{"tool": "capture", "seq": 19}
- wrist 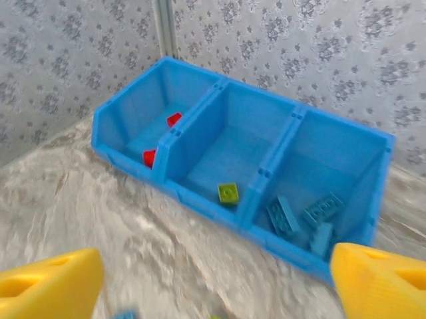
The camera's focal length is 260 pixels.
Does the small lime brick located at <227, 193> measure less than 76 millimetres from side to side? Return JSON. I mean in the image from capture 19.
{"value": true}
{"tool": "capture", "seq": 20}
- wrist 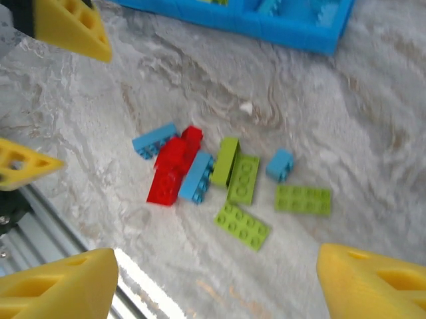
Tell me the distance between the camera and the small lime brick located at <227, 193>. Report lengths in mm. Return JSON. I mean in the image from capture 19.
{"value_mm": 450}
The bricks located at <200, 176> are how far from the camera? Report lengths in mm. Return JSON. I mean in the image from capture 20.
{"value_mm": 325}
